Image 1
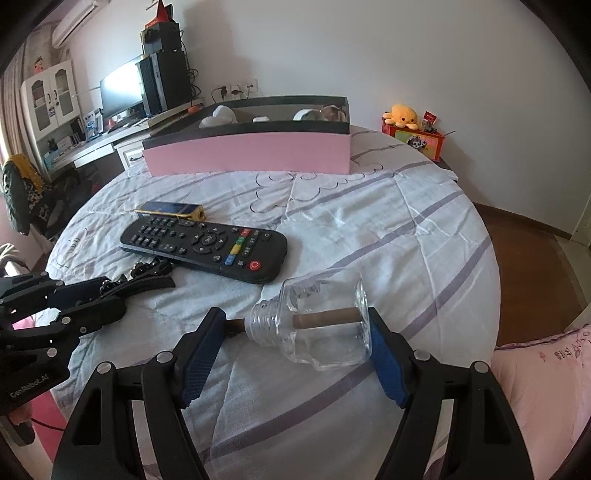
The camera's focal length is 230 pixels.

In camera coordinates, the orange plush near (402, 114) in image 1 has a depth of 876 millimetres.
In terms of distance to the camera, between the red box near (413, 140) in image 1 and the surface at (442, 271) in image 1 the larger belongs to the red box near (413, 140) in image 1.
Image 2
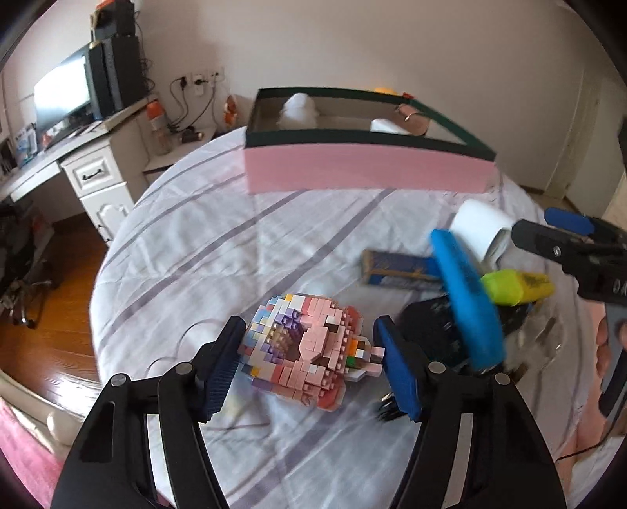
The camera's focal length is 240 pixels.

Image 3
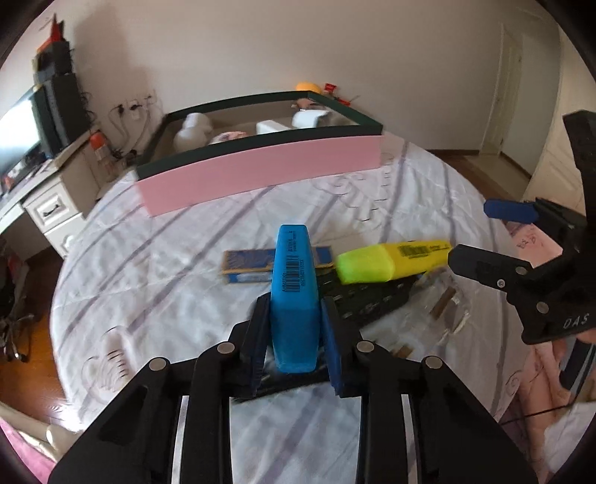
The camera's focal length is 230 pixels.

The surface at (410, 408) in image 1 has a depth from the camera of 46 millimetres.
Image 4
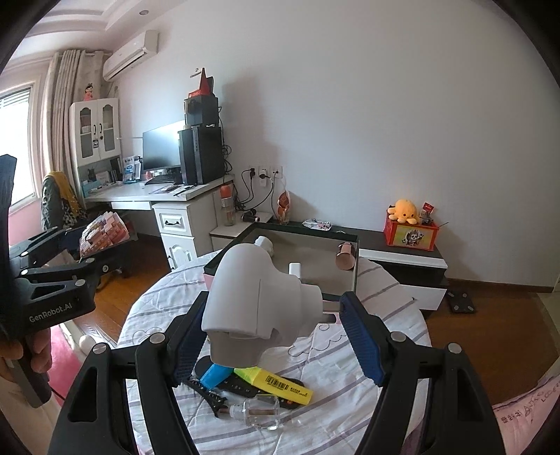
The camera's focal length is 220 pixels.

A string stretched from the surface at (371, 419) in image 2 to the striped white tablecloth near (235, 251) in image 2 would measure 133 millimetres.
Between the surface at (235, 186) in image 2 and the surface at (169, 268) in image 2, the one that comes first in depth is the surface at (169, 268) in image 2.
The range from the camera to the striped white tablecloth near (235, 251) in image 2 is 161 millimetres.
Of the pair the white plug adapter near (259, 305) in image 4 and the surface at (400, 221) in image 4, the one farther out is the surface at (400, 221) in image 4.
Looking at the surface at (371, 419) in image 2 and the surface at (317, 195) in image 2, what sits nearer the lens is the surface at (371, 419) in image 2.
